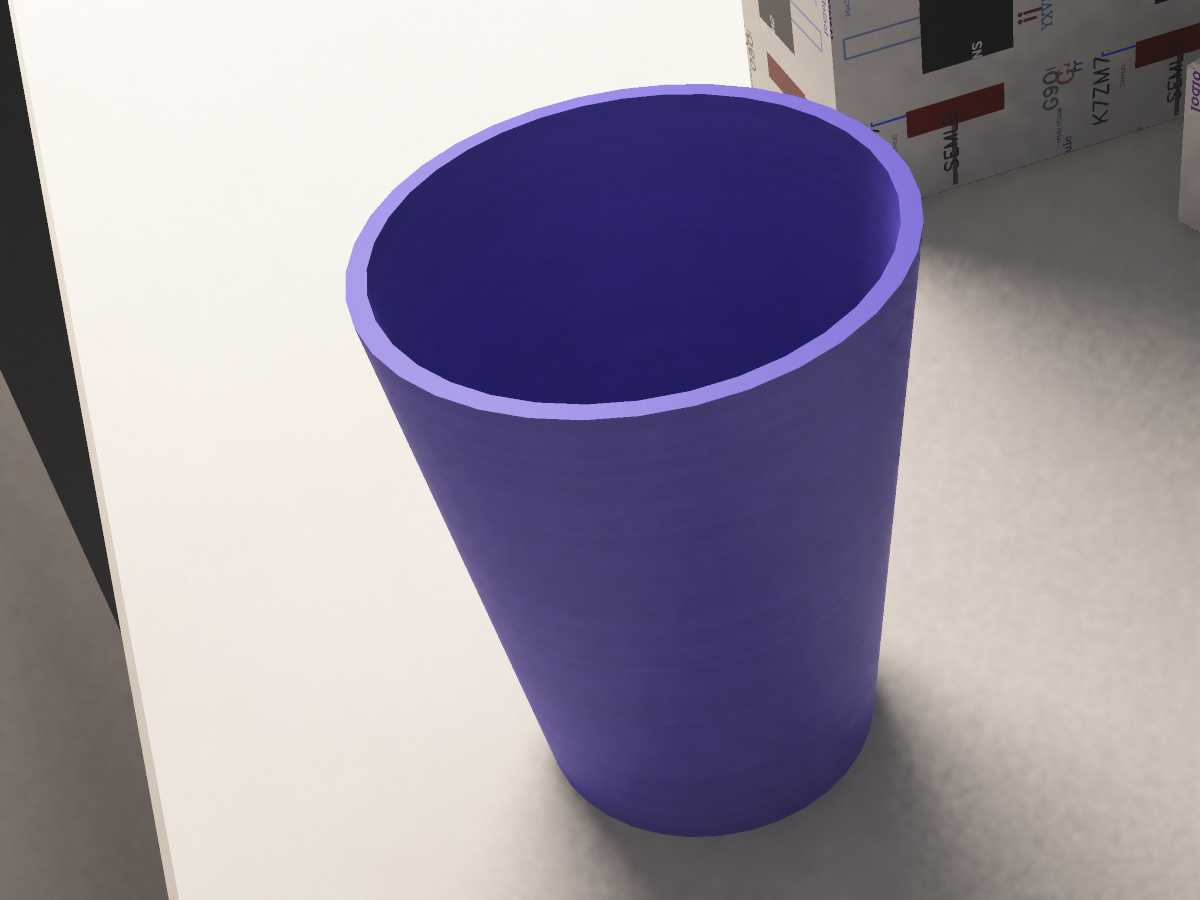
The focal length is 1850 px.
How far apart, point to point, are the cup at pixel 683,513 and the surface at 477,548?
It's about 3.6 centimeters.
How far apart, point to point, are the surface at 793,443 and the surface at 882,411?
It's about 1.9 centimeters.
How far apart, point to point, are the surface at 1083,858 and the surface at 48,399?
It's about 161.5 centimeters.
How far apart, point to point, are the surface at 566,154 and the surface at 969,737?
It's about 11.5 centimeters.
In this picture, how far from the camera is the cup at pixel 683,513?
Somewhere near 23.8 centimeters.
